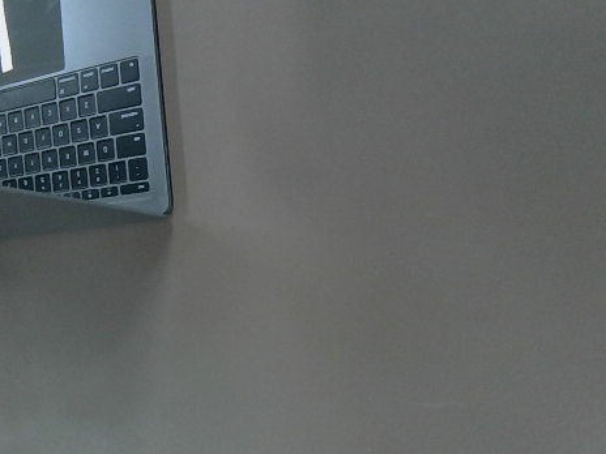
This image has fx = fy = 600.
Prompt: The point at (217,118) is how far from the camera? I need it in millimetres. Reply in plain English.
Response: The camera sees the point at (217,118) at a depth of 422 millimetres.

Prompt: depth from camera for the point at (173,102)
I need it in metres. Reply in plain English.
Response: In camera coordinates, the point at (173,102) has a depth of 0.435 metres.

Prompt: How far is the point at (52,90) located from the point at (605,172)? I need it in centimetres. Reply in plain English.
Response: Measured point to point, the point at (52,90) and the point at (605,172) are 39.2 centimetres apart.

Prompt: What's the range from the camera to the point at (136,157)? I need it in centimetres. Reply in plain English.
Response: Seen from the camera, the point at (136,157) lies at a depth of 43.9 centimetres.

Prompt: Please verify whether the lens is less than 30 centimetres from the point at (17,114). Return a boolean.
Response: false

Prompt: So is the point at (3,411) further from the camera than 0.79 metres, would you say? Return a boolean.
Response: false

